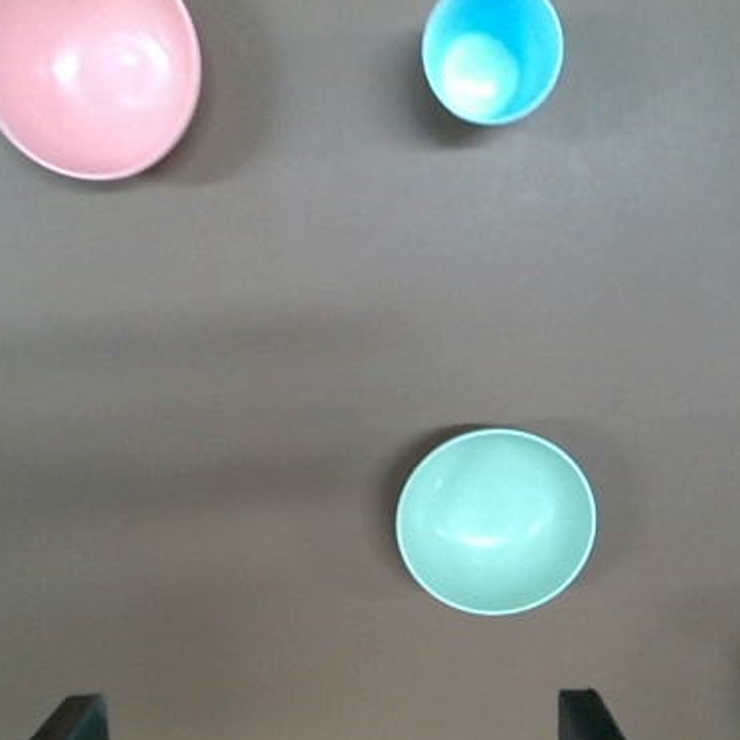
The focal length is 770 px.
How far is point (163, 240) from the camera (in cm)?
52.7
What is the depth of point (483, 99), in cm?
49.5
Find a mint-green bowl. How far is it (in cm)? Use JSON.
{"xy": [497, 509], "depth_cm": 56.4}
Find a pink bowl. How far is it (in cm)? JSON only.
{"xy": [86, 52], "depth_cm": 48.4}
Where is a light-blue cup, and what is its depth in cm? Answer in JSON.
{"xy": [493, 32], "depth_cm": 48.0}
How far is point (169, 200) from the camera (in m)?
0.52
